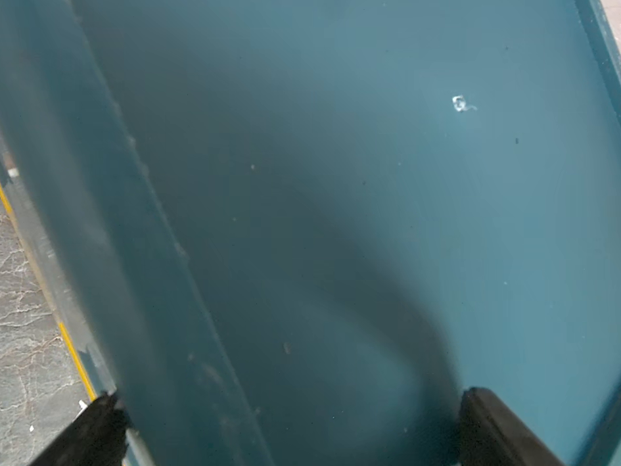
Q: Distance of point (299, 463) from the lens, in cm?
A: About 7.8cm.
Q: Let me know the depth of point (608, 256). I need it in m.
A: Somewhere near 0.141m.
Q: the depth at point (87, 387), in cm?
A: Looks like 26.4cm.
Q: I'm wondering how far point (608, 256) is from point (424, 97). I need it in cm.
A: About 8.4cm apart.
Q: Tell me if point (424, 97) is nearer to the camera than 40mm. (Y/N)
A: N
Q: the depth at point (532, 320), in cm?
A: 11.7cm or so.
